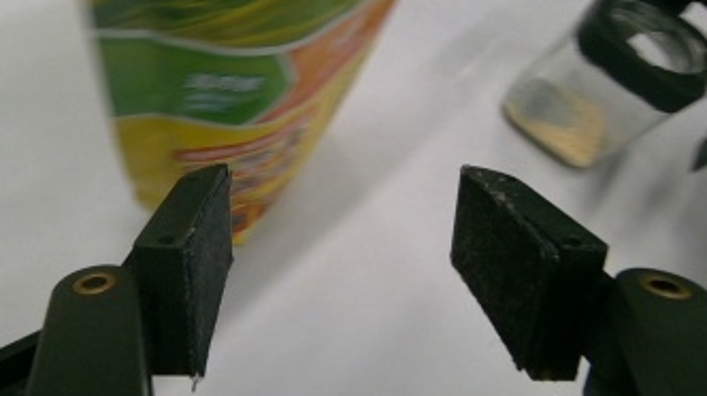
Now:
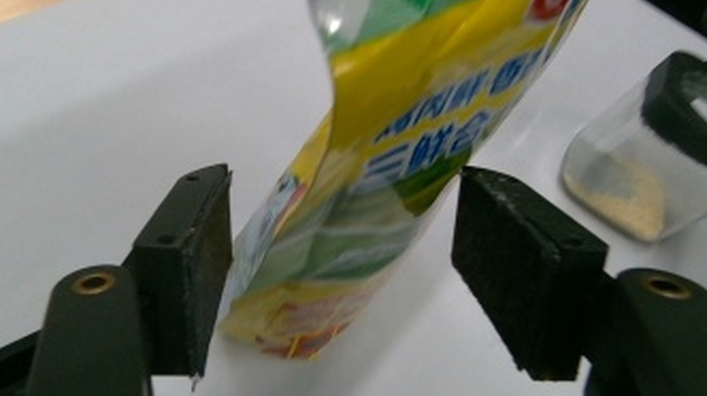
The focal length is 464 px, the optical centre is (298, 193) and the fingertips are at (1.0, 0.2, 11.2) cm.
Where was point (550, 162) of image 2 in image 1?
[495, 91]
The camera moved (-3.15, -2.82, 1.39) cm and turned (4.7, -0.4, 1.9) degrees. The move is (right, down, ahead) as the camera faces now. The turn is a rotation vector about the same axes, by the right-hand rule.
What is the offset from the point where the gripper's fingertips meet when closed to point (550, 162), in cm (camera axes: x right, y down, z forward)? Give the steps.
Same point in image 1: (495, 91)
Lens distortion: small
Corrected for the turn = (495, 91) rotated by (-4.7, 0.4, -1.9) degrees = (493, 124)
Disparity in x = 493 − 550 = -57 px
Pixels from centre = 493 − 298 = 195 px
Depth = (focal length × move right − pixels from centre × move ahead) / disparity = (464 × (-3.15) − 195 × 1.39) / (-57) = (-1461.6 − 271.05) / (-57) = -1732.65 / (-57) = 30.4 cm
Right of the camera ≈ 16.7 cm
Down from the camera ≈ -2.1 cm
Offset = (right, down, depth) − fingertips = (16.7, -2.1, 30.4) − (1.0, 0.2, 11.2) = (15.7, -2.3, 19.2) cm
Is that point where the fingertips would close? no
